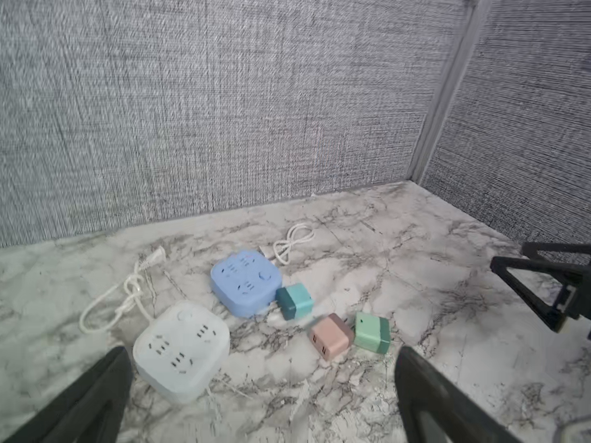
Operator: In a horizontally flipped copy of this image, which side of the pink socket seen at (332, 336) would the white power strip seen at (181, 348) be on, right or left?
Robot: right
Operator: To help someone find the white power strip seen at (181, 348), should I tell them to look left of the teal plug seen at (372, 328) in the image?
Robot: yes
